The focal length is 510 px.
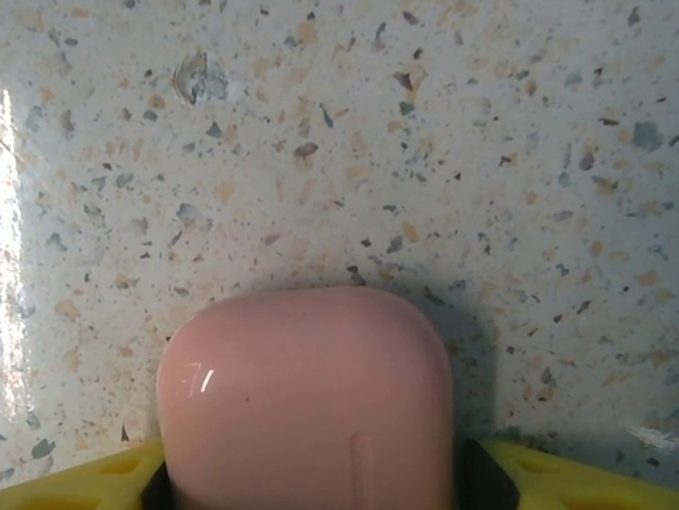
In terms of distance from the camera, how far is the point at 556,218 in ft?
0.28

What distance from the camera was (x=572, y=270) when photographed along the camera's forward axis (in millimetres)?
86

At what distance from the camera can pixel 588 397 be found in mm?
91

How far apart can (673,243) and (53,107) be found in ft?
0.34

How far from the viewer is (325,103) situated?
0.08 meters

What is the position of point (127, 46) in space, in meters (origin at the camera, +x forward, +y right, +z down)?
(0.079, -0.033, -0.033)

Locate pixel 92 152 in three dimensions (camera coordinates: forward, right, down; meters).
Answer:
(0.082, -0.040, -0.017)

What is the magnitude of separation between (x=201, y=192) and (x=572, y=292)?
64mm

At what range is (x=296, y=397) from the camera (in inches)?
2.66

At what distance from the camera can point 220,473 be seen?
0.228 ft

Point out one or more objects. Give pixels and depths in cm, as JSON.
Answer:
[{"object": "salmon-pink charging case", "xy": [306, 441], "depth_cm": 6.9}]

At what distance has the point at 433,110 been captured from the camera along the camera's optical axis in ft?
0.27

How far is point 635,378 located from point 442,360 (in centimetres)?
4.1

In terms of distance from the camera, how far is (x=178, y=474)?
0.236ft

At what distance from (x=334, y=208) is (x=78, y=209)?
0.04 metres
